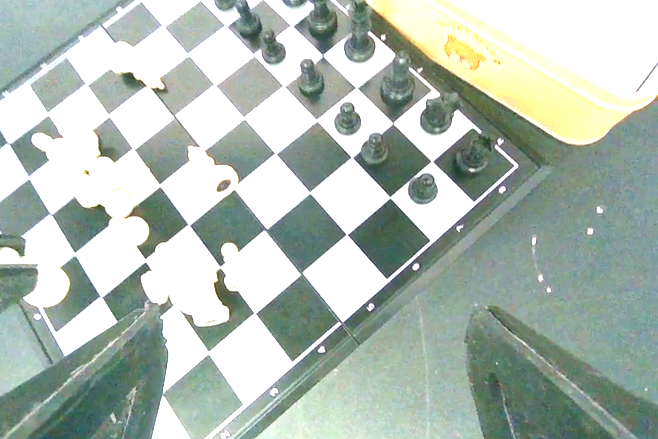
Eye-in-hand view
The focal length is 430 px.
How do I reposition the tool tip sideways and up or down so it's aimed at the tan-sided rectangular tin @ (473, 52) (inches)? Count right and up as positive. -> (+3.6, +1.3)
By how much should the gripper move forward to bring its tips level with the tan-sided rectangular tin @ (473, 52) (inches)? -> 7.1
